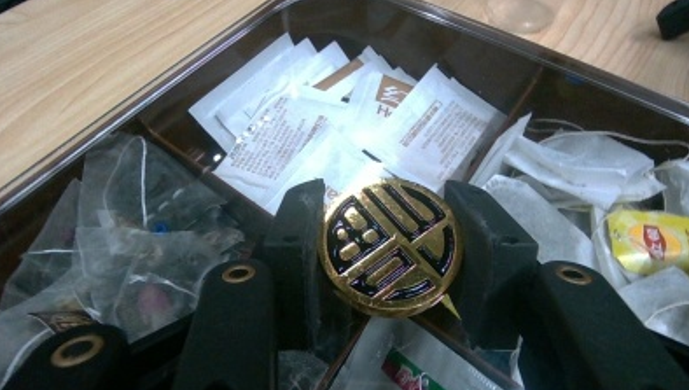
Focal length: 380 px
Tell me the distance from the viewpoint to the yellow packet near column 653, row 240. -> around 13.0 cm
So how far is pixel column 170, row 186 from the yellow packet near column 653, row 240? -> around 17.9 cm
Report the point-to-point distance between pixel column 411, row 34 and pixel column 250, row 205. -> around 12.5 cm
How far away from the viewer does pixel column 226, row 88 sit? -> around 18.6 cm
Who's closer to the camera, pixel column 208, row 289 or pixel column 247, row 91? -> pixel column 208, row 289
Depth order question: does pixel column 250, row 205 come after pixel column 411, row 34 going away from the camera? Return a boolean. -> false
